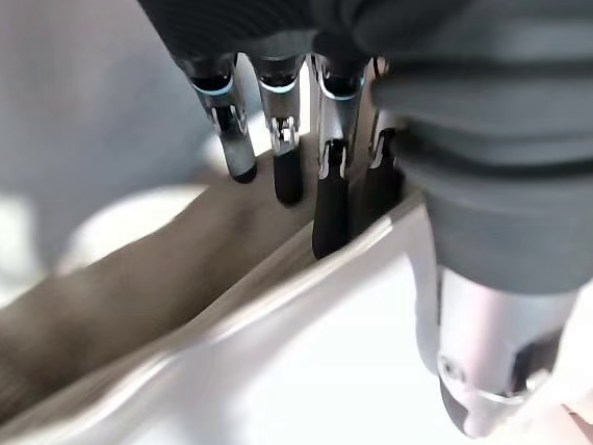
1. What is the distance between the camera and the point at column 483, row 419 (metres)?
0.078 m.
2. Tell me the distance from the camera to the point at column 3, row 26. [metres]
0.106 m.
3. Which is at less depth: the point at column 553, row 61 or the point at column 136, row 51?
The point at column 553, row 61.
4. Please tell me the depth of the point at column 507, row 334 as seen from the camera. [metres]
0.066 m.
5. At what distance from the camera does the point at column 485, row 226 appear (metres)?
0.057 m.
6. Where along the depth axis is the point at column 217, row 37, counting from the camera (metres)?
0.063 m.
